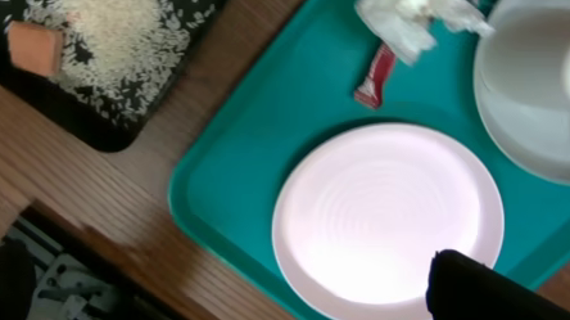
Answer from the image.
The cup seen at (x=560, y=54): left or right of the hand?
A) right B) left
A
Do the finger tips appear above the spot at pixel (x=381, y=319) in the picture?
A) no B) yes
B
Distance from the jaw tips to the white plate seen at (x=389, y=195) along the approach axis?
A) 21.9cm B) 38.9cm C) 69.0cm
A
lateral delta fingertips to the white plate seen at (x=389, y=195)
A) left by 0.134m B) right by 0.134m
B
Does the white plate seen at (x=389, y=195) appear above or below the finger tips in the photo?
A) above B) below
A
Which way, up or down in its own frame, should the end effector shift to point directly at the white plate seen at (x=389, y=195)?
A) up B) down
B
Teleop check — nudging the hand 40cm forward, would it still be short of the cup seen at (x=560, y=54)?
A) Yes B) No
B
